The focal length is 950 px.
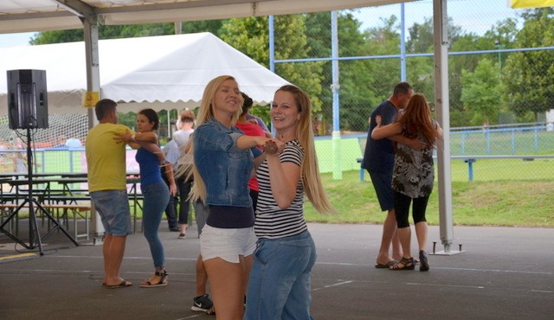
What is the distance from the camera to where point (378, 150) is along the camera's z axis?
1000cm

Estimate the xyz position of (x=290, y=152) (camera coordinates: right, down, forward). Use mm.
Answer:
(66, -36, 4680)

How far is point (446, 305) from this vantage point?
7.99m

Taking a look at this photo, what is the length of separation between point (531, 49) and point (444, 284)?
837 centimetres

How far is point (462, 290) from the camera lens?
875 cm

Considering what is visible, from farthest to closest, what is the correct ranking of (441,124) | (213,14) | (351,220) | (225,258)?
(351,220), (213,14), (441,124), (225,258)

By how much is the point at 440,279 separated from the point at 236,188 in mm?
4763

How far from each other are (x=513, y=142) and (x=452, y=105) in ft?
10.3

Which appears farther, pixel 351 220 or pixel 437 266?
pixel 351 220

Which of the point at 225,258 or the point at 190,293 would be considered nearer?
the point at 225,258

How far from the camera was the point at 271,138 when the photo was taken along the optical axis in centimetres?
446

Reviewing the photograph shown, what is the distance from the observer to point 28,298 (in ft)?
29.4

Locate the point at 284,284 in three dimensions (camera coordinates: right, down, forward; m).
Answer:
(0.04, 0.61, 4.63)

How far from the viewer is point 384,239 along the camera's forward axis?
1010 centimetres

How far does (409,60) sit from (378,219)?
9733mm

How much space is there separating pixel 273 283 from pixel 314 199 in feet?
1.66

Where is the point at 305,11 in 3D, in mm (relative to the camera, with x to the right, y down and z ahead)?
(392, -2069, 13242)

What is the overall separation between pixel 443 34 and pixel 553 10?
12.1 meters

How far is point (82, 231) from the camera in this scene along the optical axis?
15938 millimetres

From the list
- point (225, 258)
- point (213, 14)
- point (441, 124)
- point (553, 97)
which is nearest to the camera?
point (225, 258)

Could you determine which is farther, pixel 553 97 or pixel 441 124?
pixel 553 97

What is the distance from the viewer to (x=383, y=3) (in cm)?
1216

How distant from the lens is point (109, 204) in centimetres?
930
